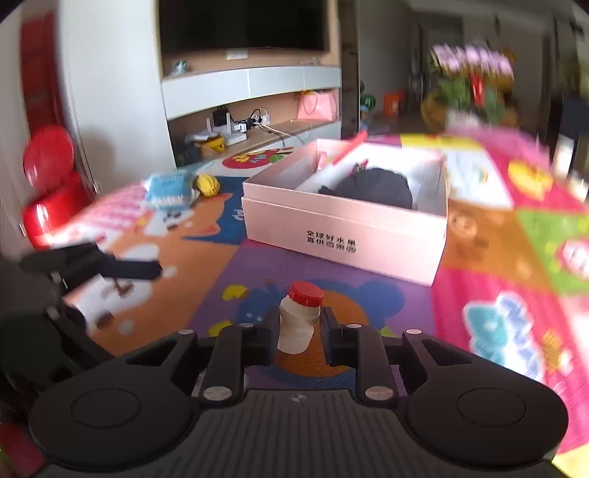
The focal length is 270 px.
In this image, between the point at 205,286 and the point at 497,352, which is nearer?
the point at 497,352

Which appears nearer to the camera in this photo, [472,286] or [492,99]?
[472,286]

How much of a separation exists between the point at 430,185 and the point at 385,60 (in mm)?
4124

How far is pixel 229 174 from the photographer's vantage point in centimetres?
47.2

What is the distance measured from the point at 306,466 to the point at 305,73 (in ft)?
7.091

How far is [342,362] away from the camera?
92 mm

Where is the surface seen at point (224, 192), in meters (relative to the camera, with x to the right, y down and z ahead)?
(-0.119, -0.087, 0.419)

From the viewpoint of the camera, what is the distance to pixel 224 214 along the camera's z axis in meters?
0.359

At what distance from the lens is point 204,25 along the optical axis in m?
1.069

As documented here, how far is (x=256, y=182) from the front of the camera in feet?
0.926

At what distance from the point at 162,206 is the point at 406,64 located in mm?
5299

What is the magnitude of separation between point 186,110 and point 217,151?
1.181ft

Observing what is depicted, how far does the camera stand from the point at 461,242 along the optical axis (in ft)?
0.923

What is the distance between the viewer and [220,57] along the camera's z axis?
4.295 ft

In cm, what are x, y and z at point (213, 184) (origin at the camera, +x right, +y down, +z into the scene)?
(-13.0, -9.4, 39.2)

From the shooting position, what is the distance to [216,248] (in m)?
0.297

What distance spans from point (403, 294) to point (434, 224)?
0.217 ft

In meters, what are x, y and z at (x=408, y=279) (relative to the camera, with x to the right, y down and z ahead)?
(0.100, 0.029, 0.237)

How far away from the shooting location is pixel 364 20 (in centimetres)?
251.1

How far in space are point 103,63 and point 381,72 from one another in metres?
3.722

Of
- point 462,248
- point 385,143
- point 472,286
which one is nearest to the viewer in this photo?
point 472,286

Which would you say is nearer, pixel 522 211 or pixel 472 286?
pixel 472 286

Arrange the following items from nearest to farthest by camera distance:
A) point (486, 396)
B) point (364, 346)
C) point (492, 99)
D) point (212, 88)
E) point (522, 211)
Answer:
point (486, 396) < point (364, 346) < point (522, 211) < point (492, 99) < point (212, 88)
